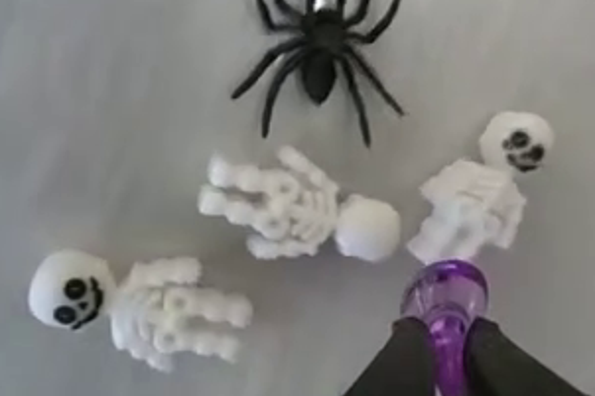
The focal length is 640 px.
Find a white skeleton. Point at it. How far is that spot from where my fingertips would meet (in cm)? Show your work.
Where the fingertips would meet: at (449, 351), depth ~ 11.0 cm
White skeleton: at (294, 213), depth ~ 11.3 cm
Ahead = object depth - fingertip depth = 11.3 - 11.0 = 0.3 cm
Right of the fingertips ~ -2.7 cm
Down from the fingertips ~ -2.4 cm
Distance = sqrt(ahead**2 + right**2 + down**2) = sqrt(0.3**2 + (-2.7)**2 + (-2.4)**2) = 3.6 cm
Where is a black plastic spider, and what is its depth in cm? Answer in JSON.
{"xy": [320, 52], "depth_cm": 11.2}
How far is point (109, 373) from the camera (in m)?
0.117
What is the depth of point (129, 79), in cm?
10.5
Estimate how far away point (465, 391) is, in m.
0.090
